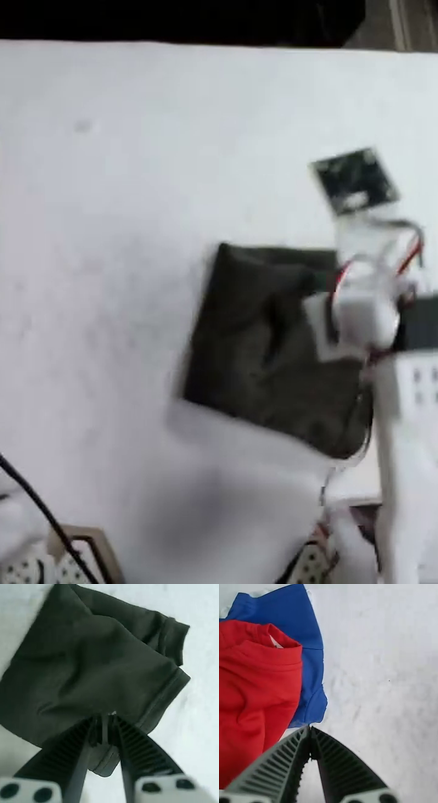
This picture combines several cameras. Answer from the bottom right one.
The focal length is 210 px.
What's the camera's distance to point (347, 619)?
=> 30 centimetres
What's the depth to the red shirt seen at (235, 702)?
=> 23 centimetres
Tell me if point (295, 710) is beyond 63 centimetres from the camera. Write 1 for yes and 0 for no.
=> 0
From where this photo was taken, how far away is the blue shirt seen at (299, 629)?
=> 27 centimetres
